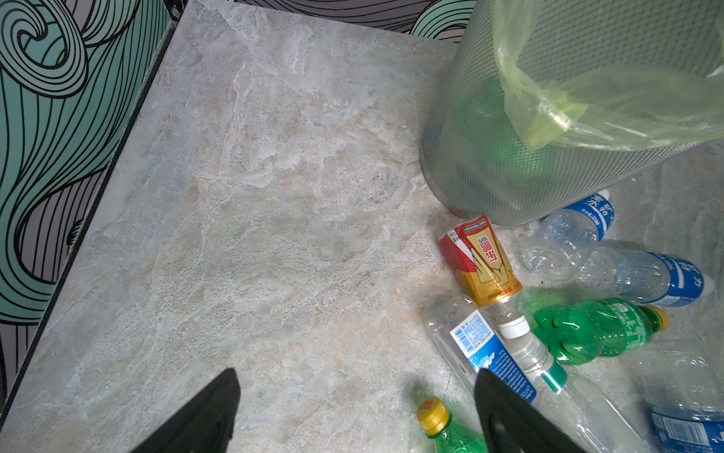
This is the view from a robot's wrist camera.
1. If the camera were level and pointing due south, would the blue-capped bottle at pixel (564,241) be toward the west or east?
West
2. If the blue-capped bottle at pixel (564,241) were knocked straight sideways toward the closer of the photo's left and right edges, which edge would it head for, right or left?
Right
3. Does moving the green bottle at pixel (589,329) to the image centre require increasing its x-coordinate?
No
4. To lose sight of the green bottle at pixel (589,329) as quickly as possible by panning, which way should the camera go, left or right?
Left
